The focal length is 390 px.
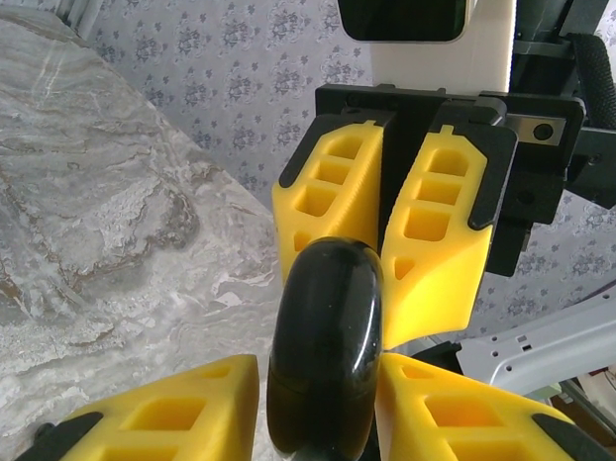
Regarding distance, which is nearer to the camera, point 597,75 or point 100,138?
point 597,75

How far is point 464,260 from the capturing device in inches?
3.73

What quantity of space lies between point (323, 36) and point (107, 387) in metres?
0.559

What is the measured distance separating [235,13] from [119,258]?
0.453 meters

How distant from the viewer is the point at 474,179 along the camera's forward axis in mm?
105

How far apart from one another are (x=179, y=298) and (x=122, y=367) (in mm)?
101

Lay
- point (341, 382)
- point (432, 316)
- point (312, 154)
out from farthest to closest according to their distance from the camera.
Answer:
point (312, 154) → point (432, 316) → point (341, 382)

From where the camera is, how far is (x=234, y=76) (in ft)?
2.201

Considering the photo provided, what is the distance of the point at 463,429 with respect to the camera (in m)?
0.059

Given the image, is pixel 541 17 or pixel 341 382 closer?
pixel 341 382

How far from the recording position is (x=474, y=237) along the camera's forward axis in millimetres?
94

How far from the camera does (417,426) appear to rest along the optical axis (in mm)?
60

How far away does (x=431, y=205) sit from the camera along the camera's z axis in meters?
0.103

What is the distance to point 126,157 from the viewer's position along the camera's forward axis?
51.0cm

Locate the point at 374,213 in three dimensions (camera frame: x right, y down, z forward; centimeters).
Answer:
(2.4, -0.6, 13.8)

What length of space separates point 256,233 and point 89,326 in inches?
11.58

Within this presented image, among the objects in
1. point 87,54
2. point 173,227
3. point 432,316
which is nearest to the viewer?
point 432,316

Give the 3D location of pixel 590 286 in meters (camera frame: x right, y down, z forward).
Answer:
(0.491, 0.097, 0.665)

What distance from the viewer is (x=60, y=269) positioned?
35.0 centimetres

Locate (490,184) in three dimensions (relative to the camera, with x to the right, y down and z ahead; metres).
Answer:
(0.049, -0.012, 0.103)

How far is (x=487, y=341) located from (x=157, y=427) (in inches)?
15.96

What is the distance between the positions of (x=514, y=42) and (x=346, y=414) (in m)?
0.184

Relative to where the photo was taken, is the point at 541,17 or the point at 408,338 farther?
the point at 541,17
